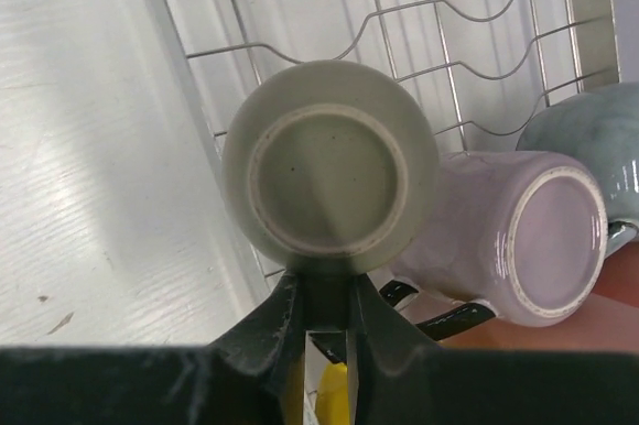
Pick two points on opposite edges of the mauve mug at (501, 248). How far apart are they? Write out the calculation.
Actual span ~ 7.2 cm
Edge pixels: (482, 304), (535, 152)
Span in the image = sqrt((535 - 482)**2 + (304 - 152)**2) = 161 px
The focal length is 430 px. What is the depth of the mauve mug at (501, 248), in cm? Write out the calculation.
Depth = focal length * actual span / span in the image = 430 * 7.2 / 161 = 19.2 cm
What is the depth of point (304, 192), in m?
0.11
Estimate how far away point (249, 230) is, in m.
0.12
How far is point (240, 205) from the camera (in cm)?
11.2
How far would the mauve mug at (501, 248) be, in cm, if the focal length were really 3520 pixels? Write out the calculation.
Depth = focal length * actual span / span in the image = 3520 * 7.2 / 161 = 157.4 cm
